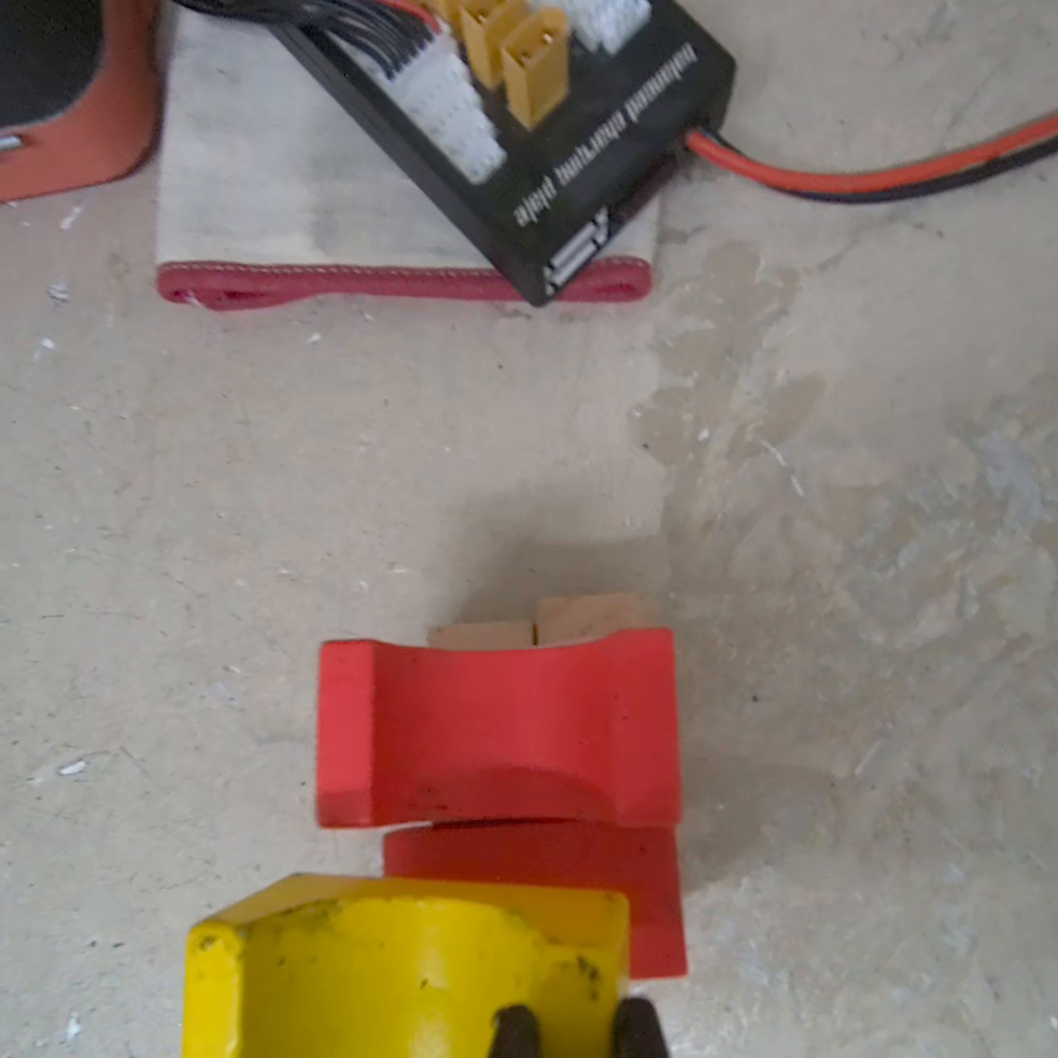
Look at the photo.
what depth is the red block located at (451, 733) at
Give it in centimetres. 13.1
